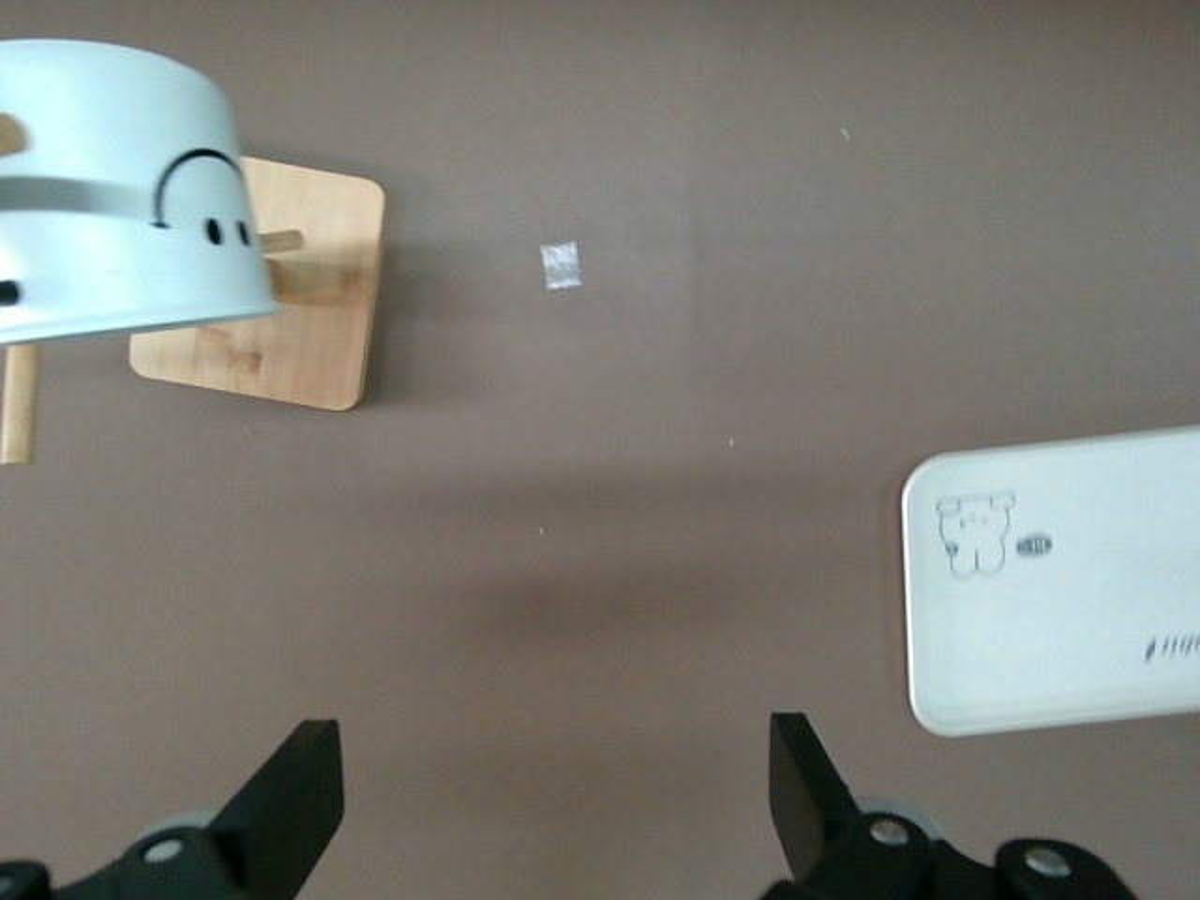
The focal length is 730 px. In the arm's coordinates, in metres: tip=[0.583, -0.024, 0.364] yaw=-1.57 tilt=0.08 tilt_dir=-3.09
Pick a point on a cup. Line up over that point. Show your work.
Cup: at (113, 186)
Spot straight below the gripper: (589, 458)
Offset right in the picture ≈ -0.143 m
Offset up in the picture ≈ 0.139 m
Picture right, in the arm's axes = (cos(yaw), sin(yaw)) = (cos(-1.57), sin(-1.57)) = (0.001, -1.000)
Picture up, in the arm's axes = (-sin(yaw), cos(yaw)) = (1.000, 0.001)
Move = offset right × picture right + offset up × picture up = -0.143 × (0.001, -1.000) + 0.139 × (1.000, 0.001) = (0.139, 0.143) m
New position = tip + move = (0.583, -0.024) + (0.139, 0.143) = (0.722, 0.119) m
Length of the move = √(0.139² + 0.143²) = 0.199 m
Lined up to begin with (within 0.02 m)? 0.199 ≥ 0.02, so no
